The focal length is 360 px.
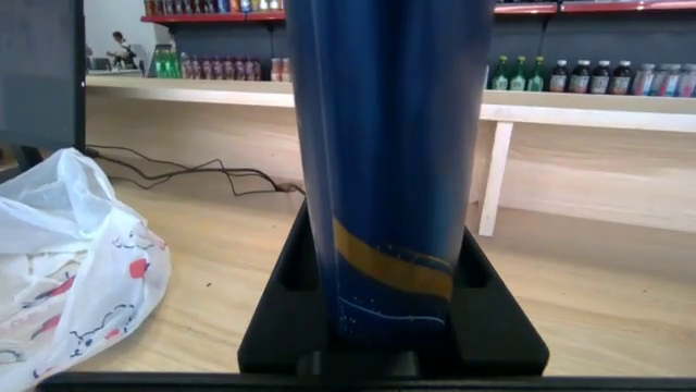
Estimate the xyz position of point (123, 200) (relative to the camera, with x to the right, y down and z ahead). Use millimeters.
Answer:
(-364, 6, 572)

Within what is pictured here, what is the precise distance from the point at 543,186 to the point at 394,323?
506 mm

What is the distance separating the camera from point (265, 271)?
396mm

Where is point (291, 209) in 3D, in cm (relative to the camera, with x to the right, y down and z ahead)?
(-8.3, 1.9, 53.3)

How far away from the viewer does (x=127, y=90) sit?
1.952ft

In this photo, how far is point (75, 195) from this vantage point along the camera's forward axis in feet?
1.495

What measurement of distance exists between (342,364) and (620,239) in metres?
0.507

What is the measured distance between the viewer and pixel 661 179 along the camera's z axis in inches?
17.40

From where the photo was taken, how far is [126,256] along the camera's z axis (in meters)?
0.360

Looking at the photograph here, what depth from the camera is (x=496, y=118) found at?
0.400 m

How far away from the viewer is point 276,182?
0.628 meters

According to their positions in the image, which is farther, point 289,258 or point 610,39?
point 610,39

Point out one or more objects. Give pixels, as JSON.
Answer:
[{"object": "tube", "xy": [393, 142]}]

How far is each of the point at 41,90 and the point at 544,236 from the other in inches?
27.53

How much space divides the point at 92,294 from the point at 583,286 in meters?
0.474

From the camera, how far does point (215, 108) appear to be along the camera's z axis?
2.089 ft

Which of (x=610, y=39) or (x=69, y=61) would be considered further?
(x=610, y=39)

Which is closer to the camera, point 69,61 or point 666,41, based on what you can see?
point 69,61
